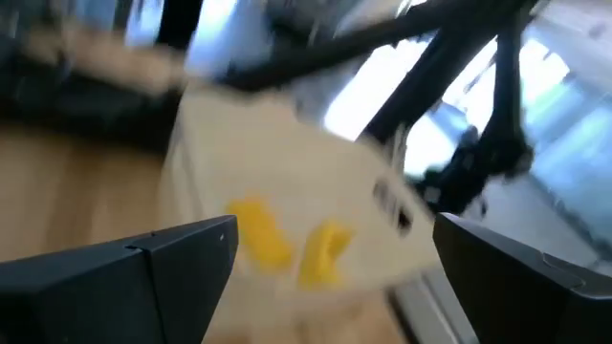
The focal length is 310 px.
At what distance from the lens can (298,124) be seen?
251 millimetres

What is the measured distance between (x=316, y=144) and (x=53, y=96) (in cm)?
18.8

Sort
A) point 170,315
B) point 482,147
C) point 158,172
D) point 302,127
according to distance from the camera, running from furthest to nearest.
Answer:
point 482,147 → point 302,127 → point 158,172 → point 170,315

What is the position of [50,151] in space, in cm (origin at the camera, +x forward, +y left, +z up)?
(19.3, 16.3, 1.5)

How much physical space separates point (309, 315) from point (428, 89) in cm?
22.3

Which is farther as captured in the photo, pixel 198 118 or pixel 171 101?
pixel 171 101

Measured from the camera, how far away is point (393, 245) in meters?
0.238

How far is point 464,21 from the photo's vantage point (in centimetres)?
25.5

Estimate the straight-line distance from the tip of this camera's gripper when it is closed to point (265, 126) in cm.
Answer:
13.6

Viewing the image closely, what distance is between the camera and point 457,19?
25.4cm

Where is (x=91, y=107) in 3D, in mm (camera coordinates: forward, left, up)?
(211, 149, 47)

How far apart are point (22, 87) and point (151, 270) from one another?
0.212 m

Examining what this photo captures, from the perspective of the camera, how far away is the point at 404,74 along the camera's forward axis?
286mm

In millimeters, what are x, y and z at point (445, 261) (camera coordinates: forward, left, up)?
(100, -44, -28)

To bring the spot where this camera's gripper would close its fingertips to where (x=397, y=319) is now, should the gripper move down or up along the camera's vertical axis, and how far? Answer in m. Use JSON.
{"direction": "down", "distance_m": 0.100}

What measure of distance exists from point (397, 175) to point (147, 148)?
21.5 centimetres

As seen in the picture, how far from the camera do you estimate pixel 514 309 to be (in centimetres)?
7.1

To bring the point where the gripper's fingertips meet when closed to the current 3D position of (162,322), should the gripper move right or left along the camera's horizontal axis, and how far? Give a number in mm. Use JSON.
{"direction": "left", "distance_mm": 40}

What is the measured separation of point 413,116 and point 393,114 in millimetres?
21

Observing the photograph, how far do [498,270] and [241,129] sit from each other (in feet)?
0.560

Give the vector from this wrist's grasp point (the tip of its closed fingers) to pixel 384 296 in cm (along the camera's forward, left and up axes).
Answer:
(15.6, -5.5, -8.5)

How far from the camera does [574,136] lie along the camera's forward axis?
3041mm

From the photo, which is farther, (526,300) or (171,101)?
(171,101)

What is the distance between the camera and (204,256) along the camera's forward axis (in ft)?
0.267

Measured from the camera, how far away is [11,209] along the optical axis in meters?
0.159

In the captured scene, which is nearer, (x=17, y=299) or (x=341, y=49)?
(x=17, y=299)

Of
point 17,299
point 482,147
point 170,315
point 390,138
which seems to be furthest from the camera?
point 482,147
